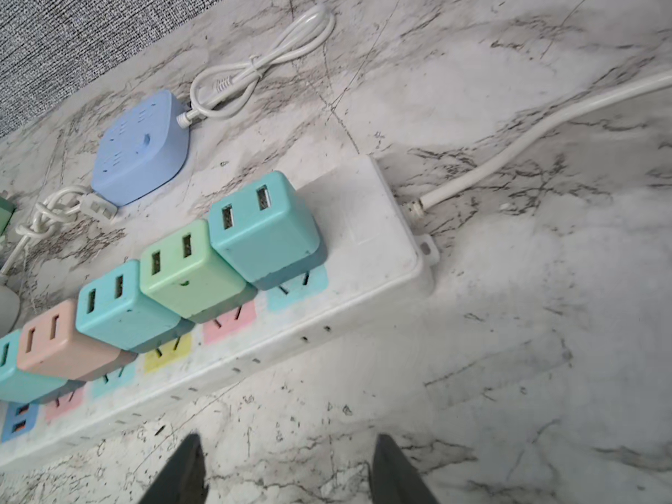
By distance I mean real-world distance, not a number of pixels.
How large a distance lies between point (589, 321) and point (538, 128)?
0.10m

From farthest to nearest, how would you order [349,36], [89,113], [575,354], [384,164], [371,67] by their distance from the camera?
1. [89,113]
2. [349,36]
3. [371,67]
4. [384,164]
5. [575,354]

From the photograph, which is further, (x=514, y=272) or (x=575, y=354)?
(x=514, y=272)

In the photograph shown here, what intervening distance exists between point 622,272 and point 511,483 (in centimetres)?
9.3

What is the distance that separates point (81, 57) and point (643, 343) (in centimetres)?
70.0

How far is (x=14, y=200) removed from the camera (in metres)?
0.48

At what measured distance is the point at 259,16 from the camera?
1.353 ft

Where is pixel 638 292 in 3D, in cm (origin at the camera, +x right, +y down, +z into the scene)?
(12.0, 1.5, 16.5)

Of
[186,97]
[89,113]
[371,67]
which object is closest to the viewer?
[371,67]

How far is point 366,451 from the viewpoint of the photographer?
17.3 centimetres

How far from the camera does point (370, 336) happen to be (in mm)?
196

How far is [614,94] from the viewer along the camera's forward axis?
0.670 ft

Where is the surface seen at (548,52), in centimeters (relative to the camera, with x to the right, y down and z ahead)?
(12.4, -11.1, 23.5)

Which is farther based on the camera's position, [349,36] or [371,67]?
[349,36]

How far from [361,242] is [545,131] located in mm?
117

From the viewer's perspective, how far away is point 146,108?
0.36 metres

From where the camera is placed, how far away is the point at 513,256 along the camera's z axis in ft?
0.62

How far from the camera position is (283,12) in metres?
0.39

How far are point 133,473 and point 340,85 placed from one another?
0.29 m

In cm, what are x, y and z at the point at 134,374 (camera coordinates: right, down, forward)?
(-11.4, 6.4, 19.6)

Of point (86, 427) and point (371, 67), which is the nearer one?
point (86, 427)

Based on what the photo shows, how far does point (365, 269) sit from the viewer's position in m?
0.17

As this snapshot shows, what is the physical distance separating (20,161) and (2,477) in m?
0.49
